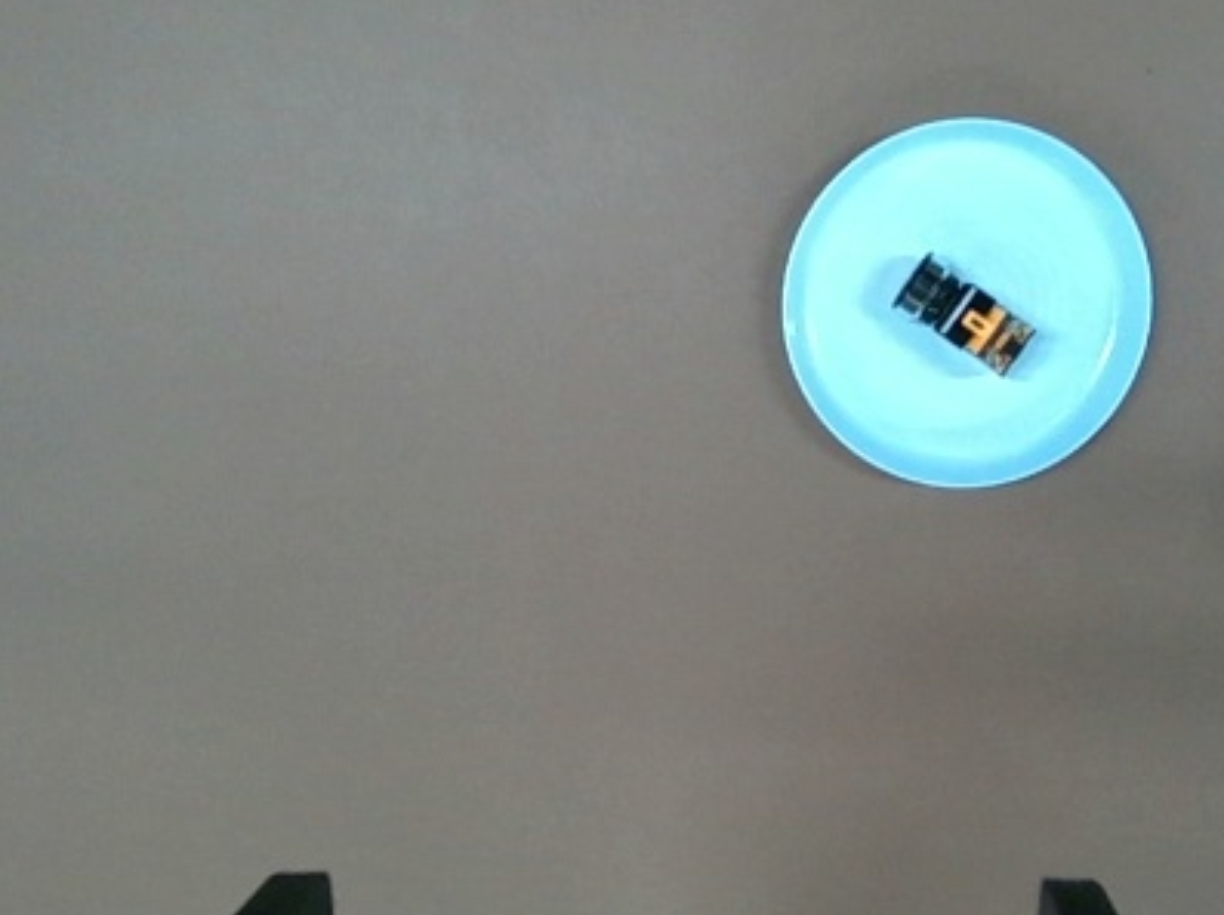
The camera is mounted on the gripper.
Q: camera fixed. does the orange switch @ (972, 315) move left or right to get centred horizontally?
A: Left.
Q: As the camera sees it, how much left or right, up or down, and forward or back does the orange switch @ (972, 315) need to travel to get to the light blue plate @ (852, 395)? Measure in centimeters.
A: Left by 5.6 cm, down by 3.6 cm and forward by 4.2 cm.
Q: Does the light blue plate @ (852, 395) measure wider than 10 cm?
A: Yep.
